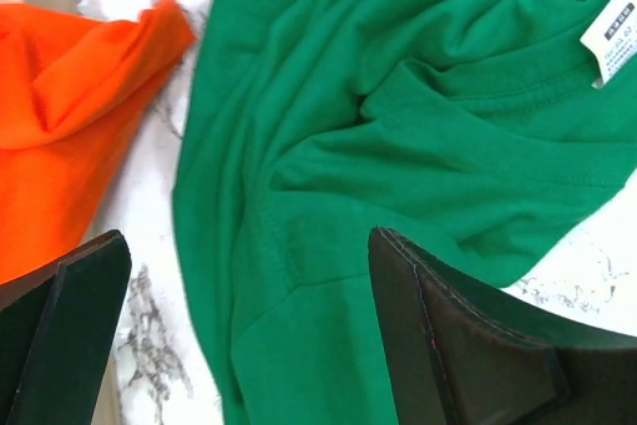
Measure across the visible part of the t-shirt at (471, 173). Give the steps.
Real size ~ 20.6 cm
Endpoints: (178, 173), (630, 173)
Apparent size = 630 - 178 = 452 px
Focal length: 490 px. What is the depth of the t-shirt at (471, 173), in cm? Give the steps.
Distance = focal length * real size / apparent size = 490 * 20.6 / 452 = 22.3 cm
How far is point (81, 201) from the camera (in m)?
0.222
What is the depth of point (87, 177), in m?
0.224
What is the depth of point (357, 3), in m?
0.202
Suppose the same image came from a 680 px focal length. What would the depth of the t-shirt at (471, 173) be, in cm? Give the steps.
Distance = focal length * real size / apparent size = 680 * 20.6 / 452 = 31.0 cm
